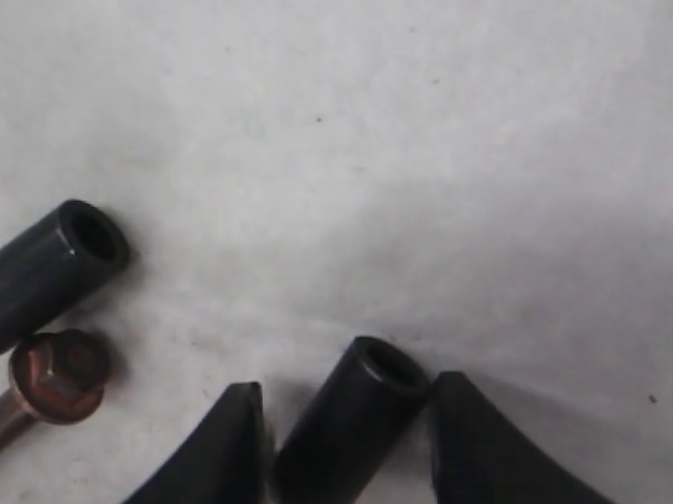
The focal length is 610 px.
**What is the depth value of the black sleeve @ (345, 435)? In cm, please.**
10.8cm

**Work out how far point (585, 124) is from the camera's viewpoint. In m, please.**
0.107m

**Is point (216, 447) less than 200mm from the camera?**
yep

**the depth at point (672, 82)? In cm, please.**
10.4cm

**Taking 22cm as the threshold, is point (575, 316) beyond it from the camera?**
nope

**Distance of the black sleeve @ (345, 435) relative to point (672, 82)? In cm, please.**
8.3cm

